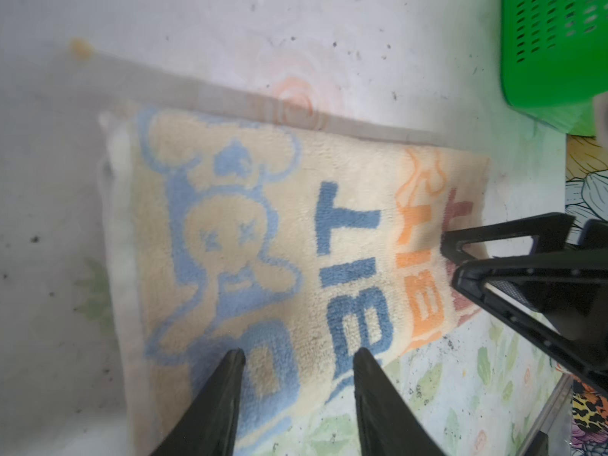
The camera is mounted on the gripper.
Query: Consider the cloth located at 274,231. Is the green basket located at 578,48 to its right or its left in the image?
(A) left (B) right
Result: B
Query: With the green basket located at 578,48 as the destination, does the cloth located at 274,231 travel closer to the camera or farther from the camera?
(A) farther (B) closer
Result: A
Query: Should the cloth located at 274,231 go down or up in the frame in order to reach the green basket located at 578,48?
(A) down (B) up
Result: B
